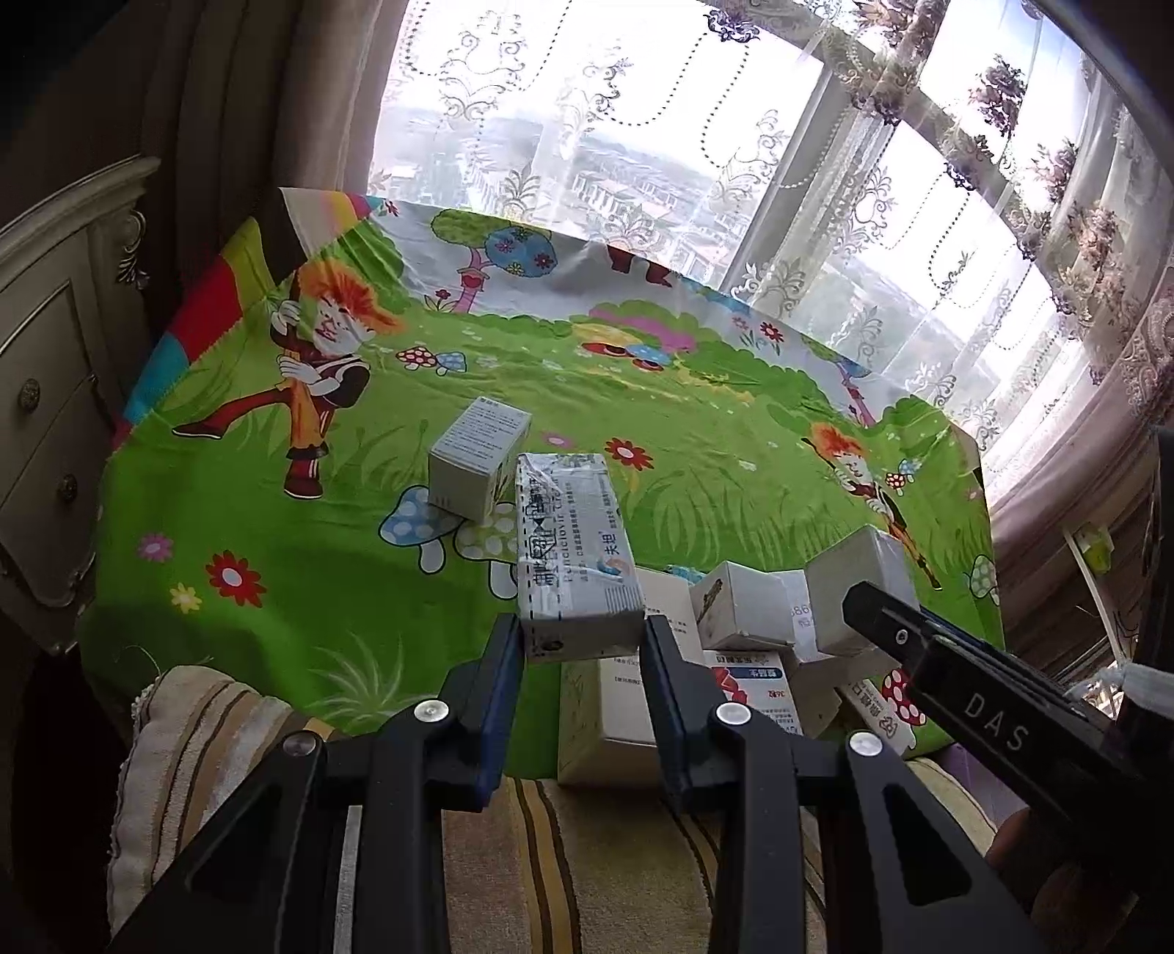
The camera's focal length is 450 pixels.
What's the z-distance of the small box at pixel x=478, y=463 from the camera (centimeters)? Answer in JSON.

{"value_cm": 24.5}

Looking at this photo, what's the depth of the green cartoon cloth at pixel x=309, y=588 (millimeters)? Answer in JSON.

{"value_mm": 204}

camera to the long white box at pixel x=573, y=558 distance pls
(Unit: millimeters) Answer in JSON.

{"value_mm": 128}

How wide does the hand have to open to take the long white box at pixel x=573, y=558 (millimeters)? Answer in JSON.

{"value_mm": 33}

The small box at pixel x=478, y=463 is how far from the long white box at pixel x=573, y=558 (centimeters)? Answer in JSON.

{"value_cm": 13.4}

